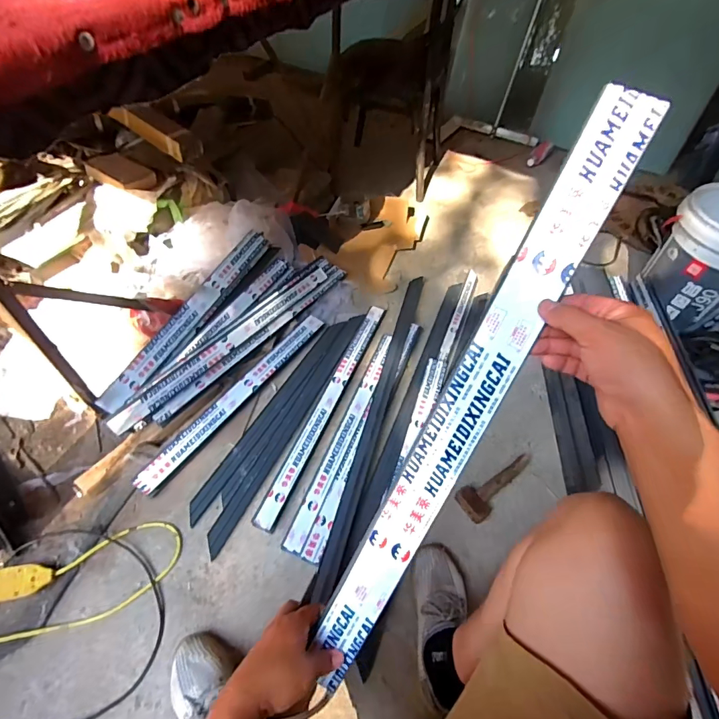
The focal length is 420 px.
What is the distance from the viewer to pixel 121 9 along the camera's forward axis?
1.712 feet

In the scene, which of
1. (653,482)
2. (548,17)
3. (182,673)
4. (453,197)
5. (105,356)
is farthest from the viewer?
(548,17)

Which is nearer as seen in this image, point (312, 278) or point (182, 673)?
point (182, 673)

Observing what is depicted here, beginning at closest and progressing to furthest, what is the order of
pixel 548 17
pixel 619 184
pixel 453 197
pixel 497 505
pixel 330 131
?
pixel 619 184, pixel 497 505, pixel 330 131, pixel 453 197, pixel 548 17

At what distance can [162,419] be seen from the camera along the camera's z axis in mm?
1030

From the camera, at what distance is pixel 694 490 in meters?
0.311

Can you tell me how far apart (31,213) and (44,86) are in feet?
3.014

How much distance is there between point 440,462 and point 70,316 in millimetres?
1224

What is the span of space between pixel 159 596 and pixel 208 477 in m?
0.255

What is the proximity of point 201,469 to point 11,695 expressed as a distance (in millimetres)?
487

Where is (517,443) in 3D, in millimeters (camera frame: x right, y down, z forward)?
(403, 215, 1073)

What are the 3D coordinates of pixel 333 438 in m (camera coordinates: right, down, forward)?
(-0.065, 0.199, 1.061)

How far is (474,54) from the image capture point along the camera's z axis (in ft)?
6.859

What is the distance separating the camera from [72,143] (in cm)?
141.9

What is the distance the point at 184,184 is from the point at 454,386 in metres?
1.348

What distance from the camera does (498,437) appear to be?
3.599ft

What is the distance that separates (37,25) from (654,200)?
6.799ft

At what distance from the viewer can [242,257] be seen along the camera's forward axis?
125.9cm

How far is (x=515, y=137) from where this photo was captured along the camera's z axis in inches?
83.68

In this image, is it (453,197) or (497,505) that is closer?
(497,505)

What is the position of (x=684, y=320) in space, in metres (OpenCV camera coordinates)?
(0.984, -0.119, 1.273)

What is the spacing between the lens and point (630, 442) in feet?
1.146
